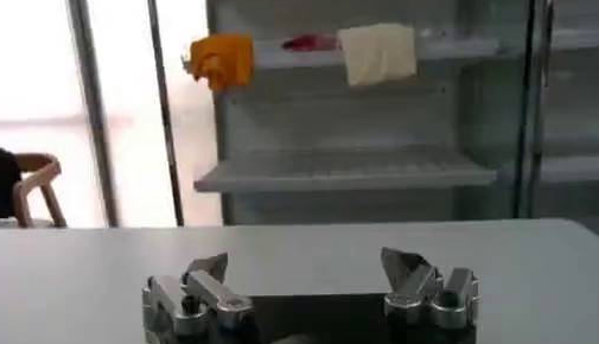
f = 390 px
how far away is the spot at pixel (586, 128) from the camera in this shot
A: 139 cm
B: 288 cm
A: 139 cm
How far off is the spot at pixel (216, 125) from whoever took this picture?
A: 275 cm
B: 153 cm
C: 494 cm
D: 86 cm
B: 153 cm
Find the depth of the spot at pixel (376, 244).
A: 113 cm
B: 56 cm
B: 56 cm
